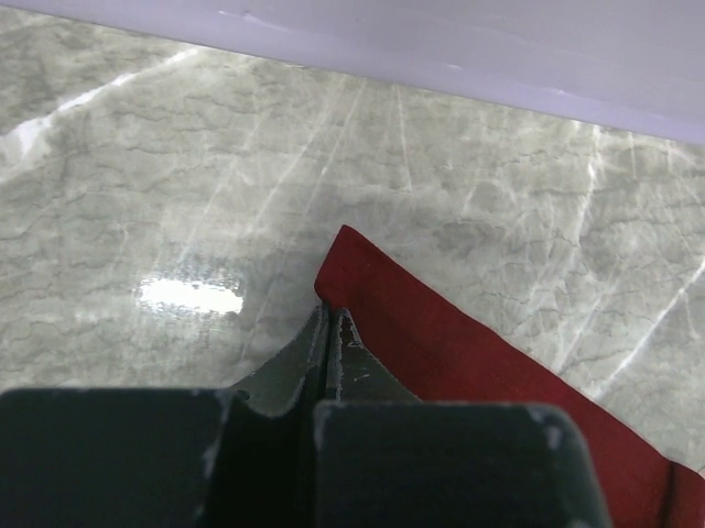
Q: The spot at pixel (171, 56) or the spot at pixel (673, 347): which one is farther away from the camera?
A: The spot at pixel (673, 347) lies farther out.
Q: The spot at pixel (348, 58) is how far from the camera?
A: The spot at pixel (348, 58) sits about 15.9 centimeters away.
Q: Order the spot at pixel (585, 151) and the spot at pixel (17, 271) by distance to the camera: which is closest?
A: The spot at pixel (17, 271) is closest.
Q: distance from camera to the spot at pixel (644, 472)?
A: It's roughly 17.1 centimeters from the lens.
Q: At what distance from the camera does the spot at pixel (300, 168) appear?
A: About 15.5 centimeters.
Q: How far do you reckon the spot at pixel (171, 56) is from the spot at pixel (348, 58)?
A: I get 6.3 centimeters.
Q: Report the point-to-point distance between the spot at pixel (673, 347) and the spot at pixel (300, 168).
A: Just about 16.8 centimeters.
